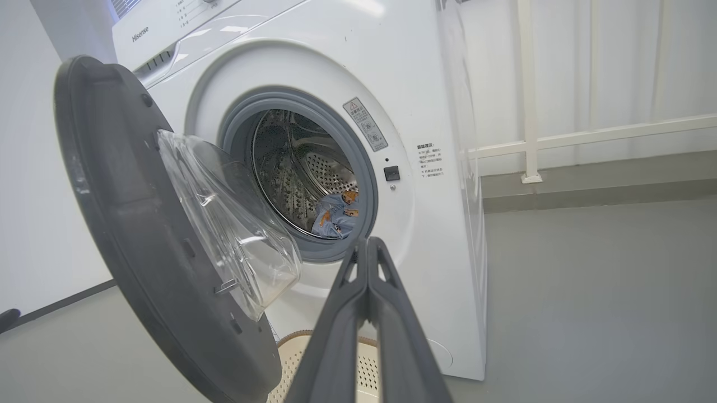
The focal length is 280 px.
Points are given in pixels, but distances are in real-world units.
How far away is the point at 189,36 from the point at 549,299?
0.89 metres

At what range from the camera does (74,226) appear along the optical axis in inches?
52.86

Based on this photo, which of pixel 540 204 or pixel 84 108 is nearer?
pixel 84 108

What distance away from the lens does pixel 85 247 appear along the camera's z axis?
1386 mm

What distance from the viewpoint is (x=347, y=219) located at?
560mm

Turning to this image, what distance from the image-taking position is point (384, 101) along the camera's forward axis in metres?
0.33

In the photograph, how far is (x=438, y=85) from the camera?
0.997 ft

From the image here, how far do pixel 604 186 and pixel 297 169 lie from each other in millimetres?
1039

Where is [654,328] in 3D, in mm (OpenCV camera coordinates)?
(579, 246, 501)

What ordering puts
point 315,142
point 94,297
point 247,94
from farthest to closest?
1. point 94,297
2. point 315,142
3. point 247,94

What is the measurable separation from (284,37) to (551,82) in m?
0.97

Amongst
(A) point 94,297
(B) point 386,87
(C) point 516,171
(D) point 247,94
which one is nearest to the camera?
(B) point 386,87

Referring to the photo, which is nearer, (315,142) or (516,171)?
(315,142)

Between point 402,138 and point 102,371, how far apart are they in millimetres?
1145

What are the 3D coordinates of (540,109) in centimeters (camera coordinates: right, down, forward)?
(65.8, -33.1, 96.6)

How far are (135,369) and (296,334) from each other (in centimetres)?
60.5

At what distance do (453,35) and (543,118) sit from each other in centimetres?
81.3

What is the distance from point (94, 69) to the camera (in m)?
0.21

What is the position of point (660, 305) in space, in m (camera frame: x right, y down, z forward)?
(0.635, 0.217, 0.540)

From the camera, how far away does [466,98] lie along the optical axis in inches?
19.34

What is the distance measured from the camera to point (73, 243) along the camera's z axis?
53.60 inches

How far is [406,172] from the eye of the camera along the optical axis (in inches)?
14.85

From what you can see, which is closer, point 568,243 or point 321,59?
point 321,59
